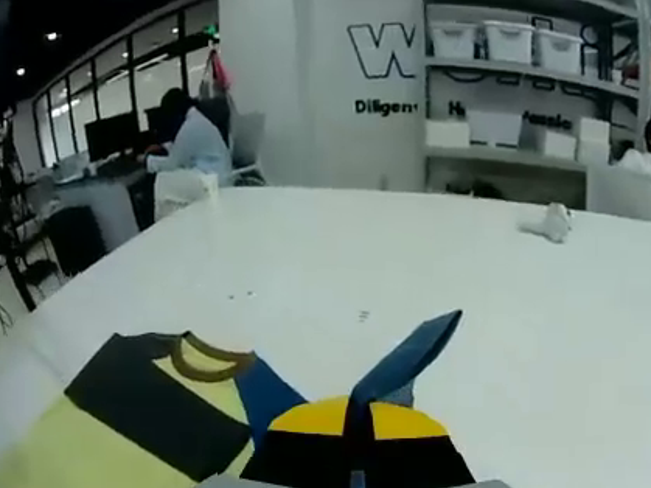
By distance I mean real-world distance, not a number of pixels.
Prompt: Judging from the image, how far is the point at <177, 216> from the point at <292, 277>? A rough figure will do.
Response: The Euclidean distance from the point at <177, 216> to the point at <292, 277> measures 557 millimetres.

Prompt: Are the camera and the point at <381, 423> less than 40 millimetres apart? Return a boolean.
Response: false

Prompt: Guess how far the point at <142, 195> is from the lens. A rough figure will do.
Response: The camera depth at the point at <142, 195> is 2049 millimetres.

